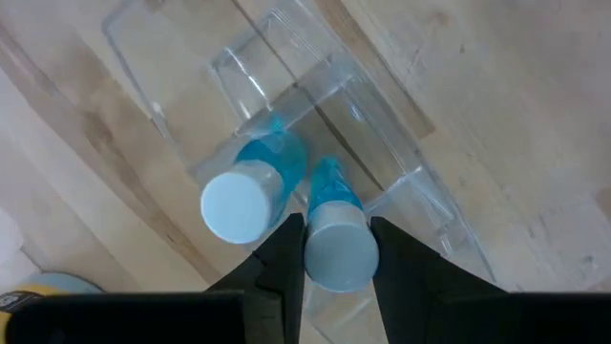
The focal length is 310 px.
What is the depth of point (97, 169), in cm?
21.5
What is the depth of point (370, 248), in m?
0.085
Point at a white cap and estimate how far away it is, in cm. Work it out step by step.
Pixel: (342, 253)
Edge pixels: (305, 246), (377, 246)
Apparent size = 377 − 305 = 72 px
Actual size ≈ 2.0 cm
Distance from the camera = focal length × actual size / apparent size = 310 × 2.0 / 72 = 8.6 cm
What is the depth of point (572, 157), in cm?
16.2
